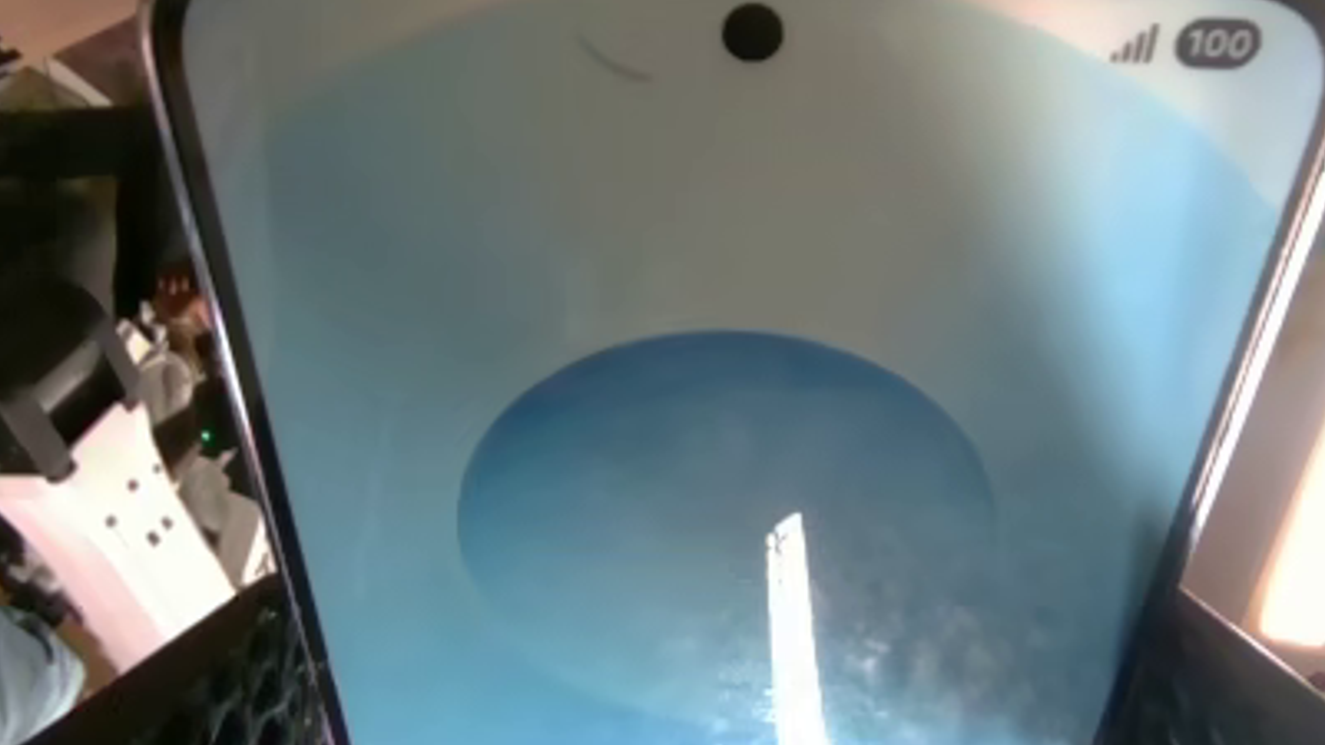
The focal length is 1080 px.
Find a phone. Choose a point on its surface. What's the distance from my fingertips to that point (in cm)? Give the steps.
Where the fingertips would meet: pixel (710, 632), depth ≈ 9.5 cm
Phone: pixel (753, 226), depth ≈ 6.9 cm
Ahead = object depth − fingertip depth = 6.9 − 9.5 = -2.6 cm
Right of the fingertips ≈ 0.3 cm
Down from the fingertips ≈ -3.5 cm
Straight-line distance = √(ahead² + right² + down²) = √((-2.6)² + 0.3² + (-3.5)²) = 4.4 cm
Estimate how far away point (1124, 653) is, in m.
0.085
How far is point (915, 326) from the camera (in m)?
0.073
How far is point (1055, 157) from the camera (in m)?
0.066
